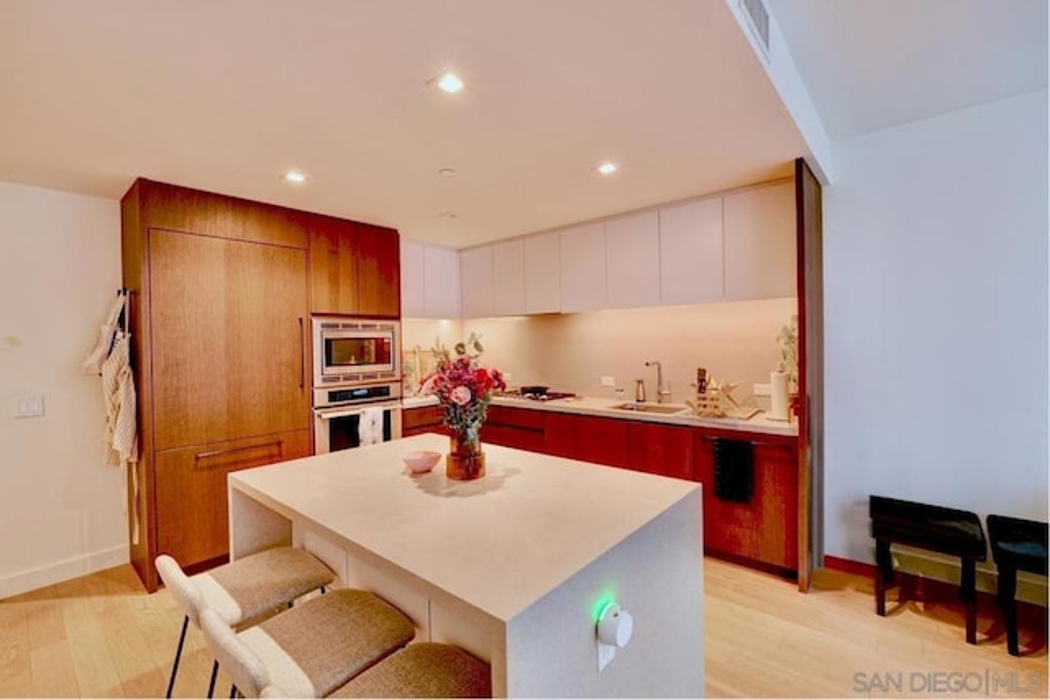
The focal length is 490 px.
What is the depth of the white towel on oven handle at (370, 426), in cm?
348.0
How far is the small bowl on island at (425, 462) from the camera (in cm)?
183.0
